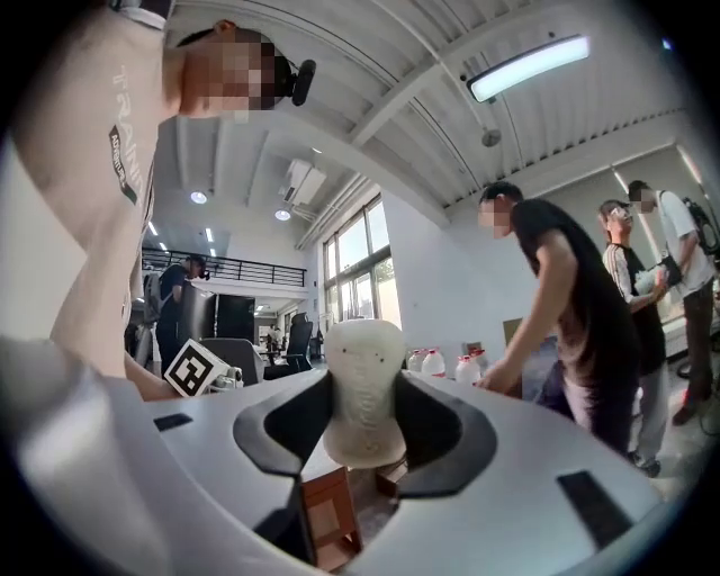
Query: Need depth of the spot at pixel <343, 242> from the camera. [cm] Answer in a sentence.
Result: The depth of the spot at pixel <343, 242> is 552 cm.
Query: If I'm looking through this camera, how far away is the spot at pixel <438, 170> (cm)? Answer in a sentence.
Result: The z-distance from the camera to the spot at pixel <438, 170> is 181 cm.
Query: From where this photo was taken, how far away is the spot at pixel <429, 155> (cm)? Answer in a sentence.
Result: In this image, the depth of the spot at pixel <429, 155> is roughly 159 cm.
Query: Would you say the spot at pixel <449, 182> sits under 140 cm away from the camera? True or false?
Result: false
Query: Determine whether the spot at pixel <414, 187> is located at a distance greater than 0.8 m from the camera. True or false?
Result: true
